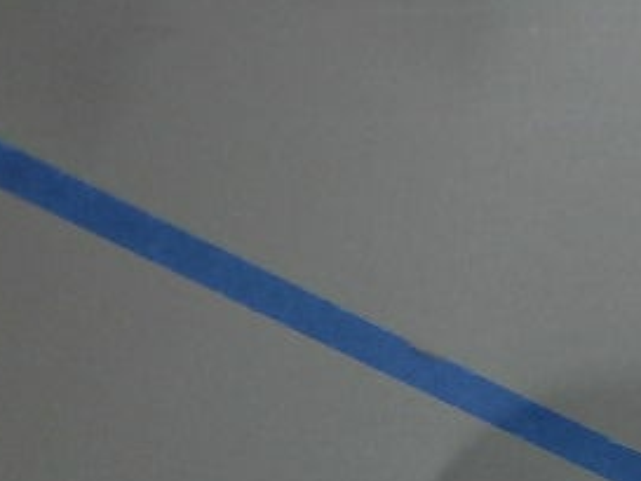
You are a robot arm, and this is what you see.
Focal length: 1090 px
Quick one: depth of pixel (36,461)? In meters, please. Close to 0.282 meters.
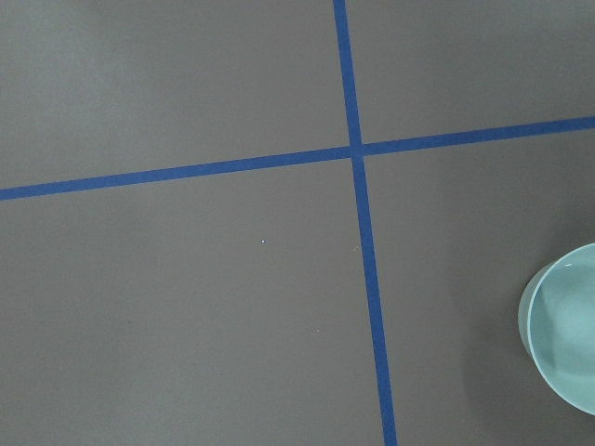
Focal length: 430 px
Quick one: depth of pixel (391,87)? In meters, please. Close to 0.361 meters.
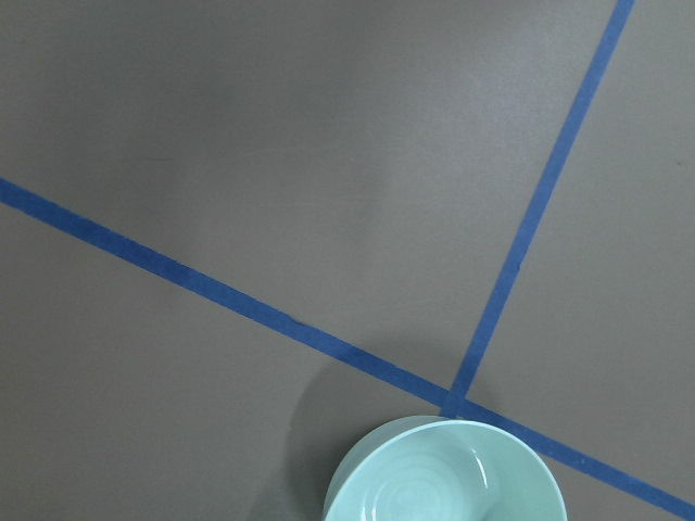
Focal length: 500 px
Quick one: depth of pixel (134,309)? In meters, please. Close to 0.240 meters.
